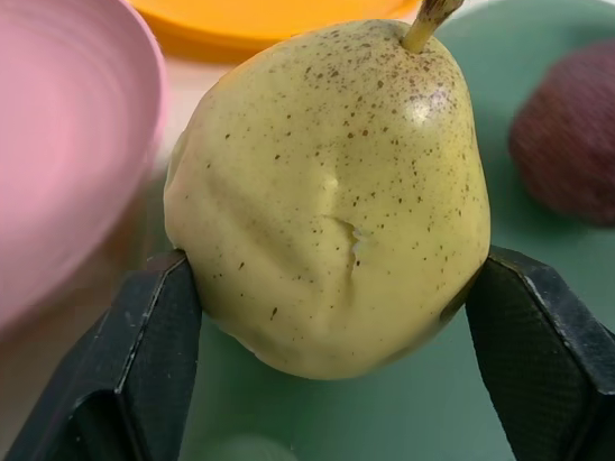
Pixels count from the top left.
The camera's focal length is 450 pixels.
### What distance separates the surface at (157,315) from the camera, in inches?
2.8 in

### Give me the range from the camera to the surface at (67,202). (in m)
0.143 m

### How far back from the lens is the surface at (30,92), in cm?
16.7 cm

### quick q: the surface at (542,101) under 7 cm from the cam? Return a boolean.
False

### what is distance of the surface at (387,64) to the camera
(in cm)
7.9 cm

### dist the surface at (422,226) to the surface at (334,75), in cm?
3.1 cm

